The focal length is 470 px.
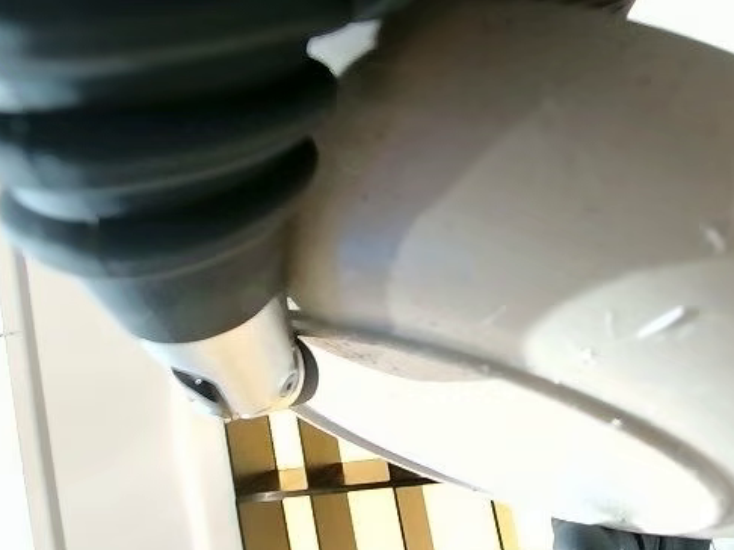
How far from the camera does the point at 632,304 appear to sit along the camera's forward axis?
0.080 m

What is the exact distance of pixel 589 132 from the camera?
8.0 cm

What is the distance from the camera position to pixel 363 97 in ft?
0.292

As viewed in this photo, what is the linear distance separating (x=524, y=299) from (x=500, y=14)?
0.164 ft

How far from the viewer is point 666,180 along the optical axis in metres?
0.077

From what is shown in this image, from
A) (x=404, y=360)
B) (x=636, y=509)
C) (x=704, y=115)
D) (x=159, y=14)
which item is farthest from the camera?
(x=636, y=509)

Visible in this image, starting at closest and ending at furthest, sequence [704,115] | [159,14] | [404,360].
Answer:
[159,14], [704,115], [404,360]

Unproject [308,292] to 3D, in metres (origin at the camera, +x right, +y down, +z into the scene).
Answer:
(-0.013, 0.004, 0.104)

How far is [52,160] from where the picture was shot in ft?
0.197

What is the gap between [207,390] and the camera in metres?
0.131

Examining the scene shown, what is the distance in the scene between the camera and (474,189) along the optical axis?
0.084 metres

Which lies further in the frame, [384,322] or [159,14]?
[384,322]

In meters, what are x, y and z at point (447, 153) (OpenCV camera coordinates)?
(0.014, -0.021, 0.085)

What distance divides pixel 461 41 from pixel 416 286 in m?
0.044

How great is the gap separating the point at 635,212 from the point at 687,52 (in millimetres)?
27

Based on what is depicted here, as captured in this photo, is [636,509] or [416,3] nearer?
[416,3]

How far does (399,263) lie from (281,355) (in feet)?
0.140

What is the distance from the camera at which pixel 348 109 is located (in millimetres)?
90

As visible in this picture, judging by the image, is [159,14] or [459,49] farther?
[459,49]

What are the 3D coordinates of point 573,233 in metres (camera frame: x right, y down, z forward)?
(0.035, -0.007, 0.080)

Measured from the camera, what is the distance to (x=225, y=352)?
0.104 m

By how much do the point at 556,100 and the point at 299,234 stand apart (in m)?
0.053

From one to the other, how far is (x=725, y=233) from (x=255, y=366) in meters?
0.096
